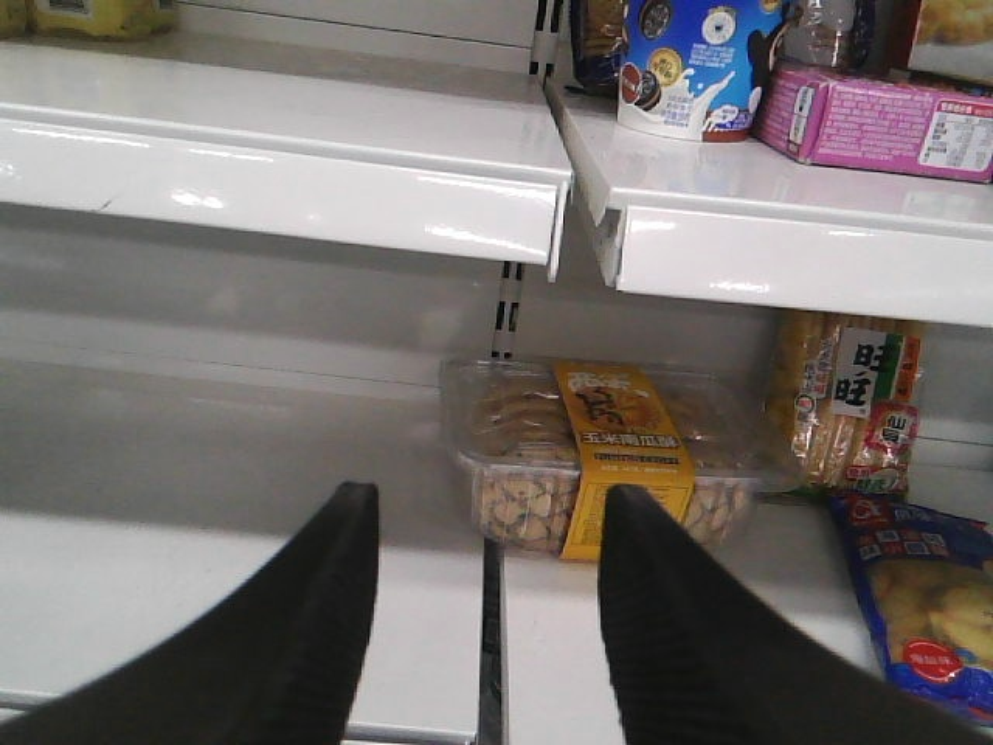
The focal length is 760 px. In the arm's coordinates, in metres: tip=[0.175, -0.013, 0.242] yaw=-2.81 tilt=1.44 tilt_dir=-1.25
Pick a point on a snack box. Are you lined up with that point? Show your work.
Snack box: pixel (599, 457)
Where the gripper would land if it went straight down: below the picture
Offset right in the picture: about 0.091 m
Offset up in the picture: about 0.305 m
Picture right, in the arm's axes = (cos(yaw), sin(yaw)) = (cos(-2.81), sin(-2.81)) = (-0.946, -0.326)
Picture up, in the arm's axes = (-sin(yaw), cos(yaw)) = (0.326, -0.946)
Move = offset right * picture right + offset up * picture up = 0.091 * (-0.946, -0.326) + 0.305 * (0.326, -0.946) = (0.013, -0.318) m
Goal = tip + move = (0.175, -0.013) + (0.013, -0.318) = (0.188, -0.331) m
Length of the move = sqrt(0.013^2 + (-0.318)^2) = 0.318 m
Lined up (within 0.02 m)? 0.318 >= 0.02, so no
